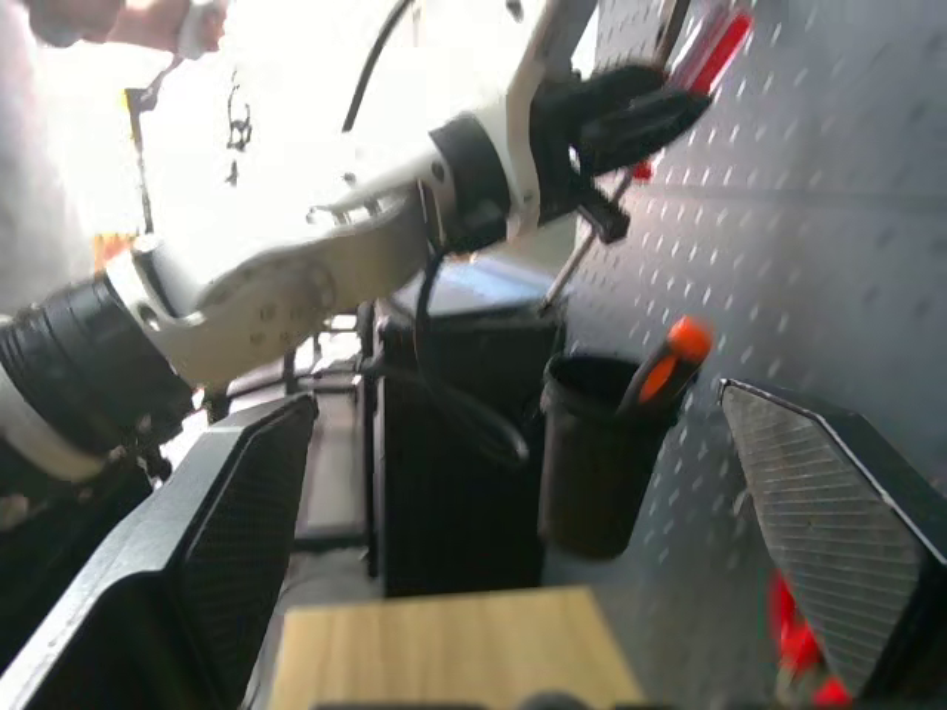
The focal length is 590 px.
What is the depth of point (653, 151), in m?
0.258
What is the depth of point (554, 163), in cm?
23.9
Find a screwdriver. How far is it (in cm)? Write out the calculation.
Location: (672, 366)
Endpoints: (638, 407), (704, 325)
Size in the image = √((704 − 638)² + (407 − 325)²) = 105 px
True size ≈ 5.6 cm
Depth = focal length × true size ÷ size in the image = 590 × 5.6 ÷ 105 = 31.5 cm
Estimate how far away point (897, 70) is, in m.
0.236
